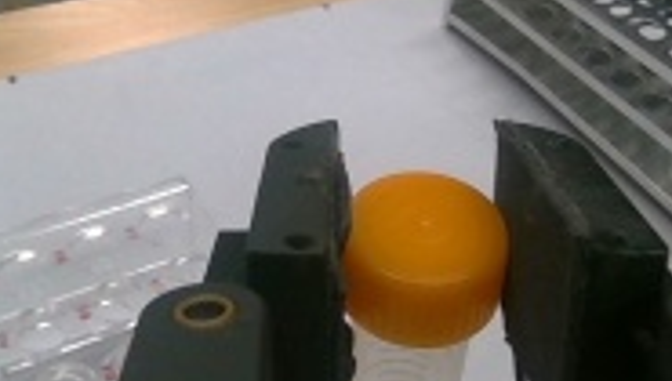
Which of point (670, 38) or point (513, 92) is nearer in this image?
point (670, 38)

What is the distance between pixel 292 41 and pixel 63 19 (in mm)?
155

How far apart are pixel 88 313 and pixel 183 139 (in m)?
0.178

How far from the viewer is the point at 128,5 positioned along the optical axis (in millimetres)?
529

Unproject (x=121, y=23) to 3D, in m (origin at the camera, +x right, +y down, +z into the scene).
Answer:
(-0.140, -0.110, 0.513)

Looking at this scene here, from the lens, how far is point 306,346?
3.17 inches

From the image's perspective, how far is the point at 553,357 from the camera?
8.2 centimetres

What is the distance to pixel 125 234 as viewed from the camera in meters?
0.265

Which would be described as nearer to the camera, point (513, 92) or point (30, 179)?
point (30, 179)

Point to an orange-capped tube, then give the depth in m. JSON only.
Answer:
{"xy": [423, 263], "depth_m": 0.095}

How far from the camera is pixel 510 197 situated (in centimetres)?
10.1

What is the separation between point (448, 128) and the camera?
16.99 inches

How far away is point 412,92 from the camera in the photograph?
0.453 metres

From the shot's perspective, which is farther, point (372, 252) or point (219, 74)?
point (219, 74)

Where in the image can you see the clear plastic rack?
(85, 288)

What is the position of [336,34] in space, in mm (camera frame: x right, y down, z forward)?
(0, -97, 488)

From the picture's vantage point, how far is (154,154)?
1.299ft

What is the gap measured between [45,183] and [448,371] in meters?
0.300

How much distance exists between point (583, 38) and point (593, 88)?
34mm
